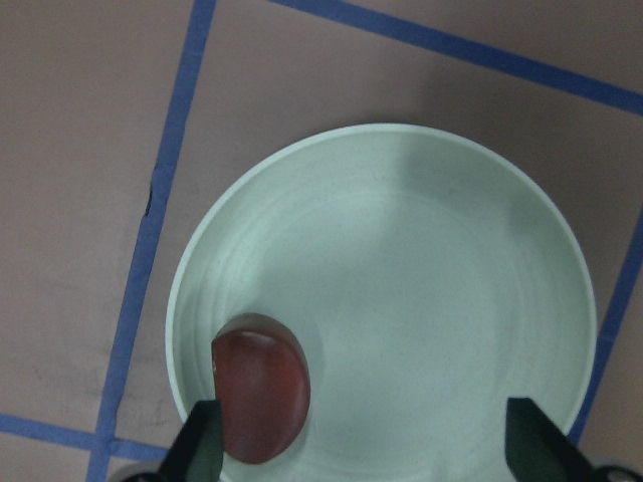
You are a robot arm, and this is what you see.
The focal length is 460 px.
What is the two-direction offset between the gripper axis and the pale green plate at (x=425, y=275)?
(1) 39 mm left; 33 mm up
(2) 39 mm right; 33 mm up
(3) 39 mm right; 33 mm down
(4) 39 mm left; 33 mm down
(2) 39 mm right; 33 mm up
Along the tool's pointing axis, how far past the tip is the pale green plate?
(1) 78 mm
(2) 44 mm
(1) 78 mm
